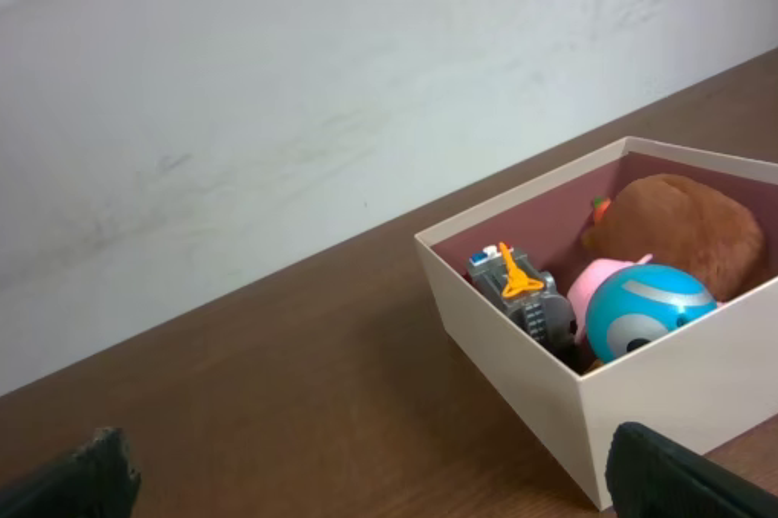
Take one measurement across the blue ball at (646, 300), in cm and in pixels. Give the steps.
Actual size ~ 5.7 cm
Edges: (587, 330), (693, 277)
Size in the image = sqrt((693 - 587)**2 + (330 - 277)**2) = 119 px
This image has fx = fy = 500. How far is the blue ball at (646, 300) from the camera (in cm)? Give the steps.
Distance from the camera = focal length * actual size / size in the image = 500 * 5.7 / 119 = 23.9 cm
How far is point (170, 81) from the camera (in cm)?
52.4
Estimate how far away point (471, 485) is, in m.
0.28
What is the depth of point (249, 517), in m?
0.32
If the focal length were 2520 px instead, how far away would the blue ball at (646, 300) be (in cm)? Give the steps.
Distance from the camera = focal length * actual size / size in the image = 2520 * 5.7 / 119 = 120.7 cm
